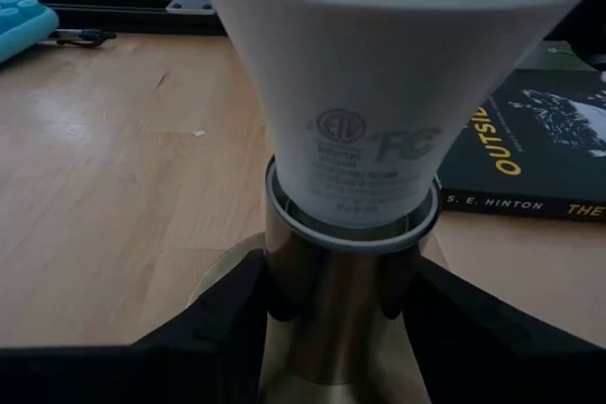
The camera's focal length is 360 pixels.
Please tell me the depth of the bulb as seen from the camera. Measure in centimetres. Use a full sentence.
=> The picture puts the bulb at a depth of 4.8 cm.
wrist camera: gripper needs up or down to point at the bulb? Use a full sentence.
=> Going by the hand-eye camera, the hand must shift toward the bulb up.
